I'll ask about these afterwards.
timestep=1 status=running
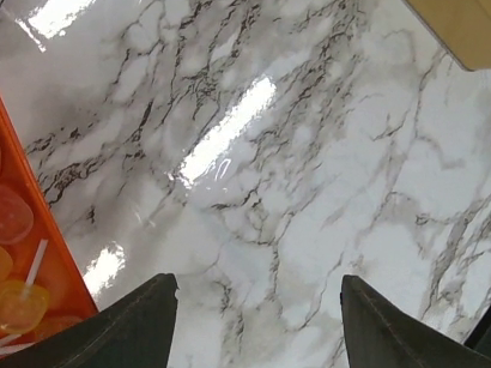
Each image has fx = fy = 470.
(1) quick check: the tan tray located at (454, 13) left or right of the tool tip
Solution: right
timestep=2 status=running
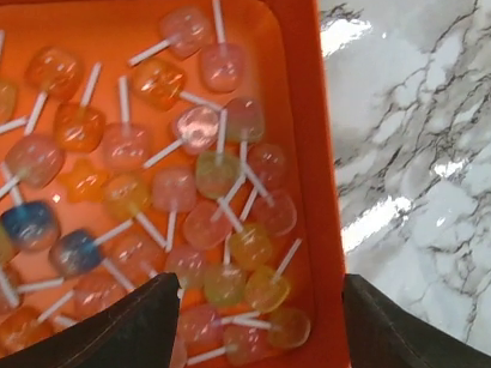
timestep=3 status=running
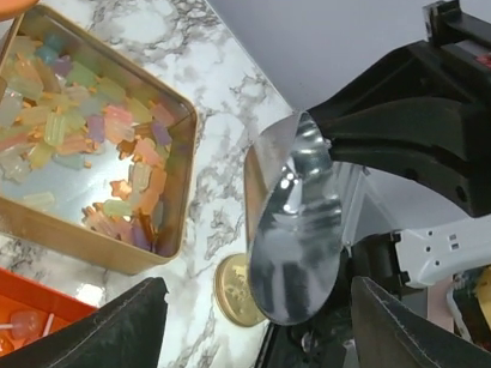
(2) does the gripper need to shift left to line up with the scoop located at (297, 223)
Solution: no
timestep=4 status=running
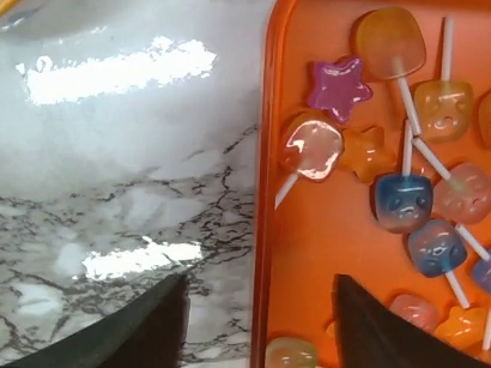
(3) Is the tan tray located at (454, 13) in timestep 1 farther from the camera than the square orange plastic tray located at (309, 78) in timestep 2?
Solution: yes
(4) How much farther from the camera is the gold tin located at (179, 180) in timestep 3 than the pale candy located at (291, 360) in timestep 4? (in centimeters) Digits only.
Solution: 27.4
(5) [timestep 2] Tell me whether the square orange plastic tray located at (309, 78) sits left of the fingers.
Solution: no
